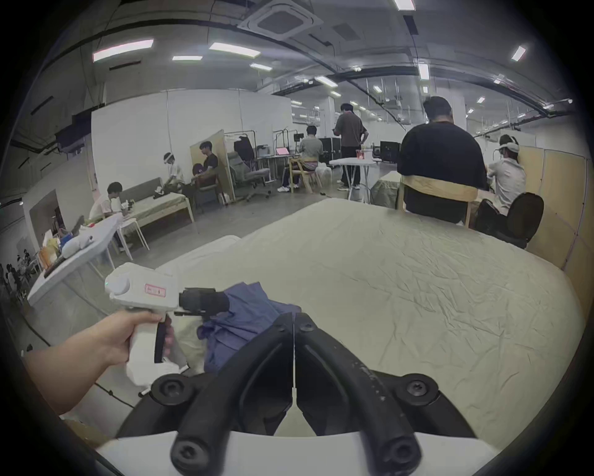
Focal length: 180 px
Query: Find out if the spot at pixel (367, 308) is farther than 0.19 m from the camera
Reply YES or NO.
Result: YES.
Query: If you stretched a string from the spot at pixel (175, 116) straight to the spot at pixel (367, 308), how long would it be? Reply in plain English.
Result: That's roughly 5.278 m.
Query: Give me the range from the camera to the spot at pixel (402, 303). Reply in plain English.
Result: Its depth is about 0.382 m.
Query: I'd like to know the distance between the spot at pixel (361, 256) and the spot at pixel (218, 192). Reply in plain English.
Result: Roughly 3.018 m in a straight line.
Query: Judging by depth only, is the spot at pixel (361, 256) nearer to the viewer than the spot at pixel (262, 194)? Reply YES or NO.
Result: YES.
